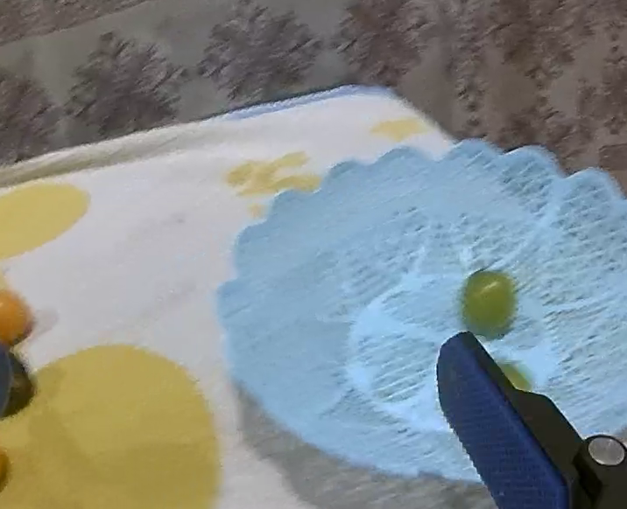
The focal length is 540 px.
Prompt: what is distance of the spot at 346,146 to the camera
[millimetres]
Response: 437 mm.

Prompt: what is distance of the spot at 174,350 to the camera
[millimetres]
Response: 294 mm.

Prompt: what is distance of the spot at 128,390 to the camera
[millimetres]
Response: 274 mm.

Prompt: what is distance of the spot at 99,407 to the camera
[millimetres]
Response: 266 mm.

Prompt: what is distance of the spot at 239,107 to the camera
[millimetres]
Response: 617 mm.

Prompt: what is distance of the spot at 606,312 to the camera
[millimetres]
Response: 240 mm.

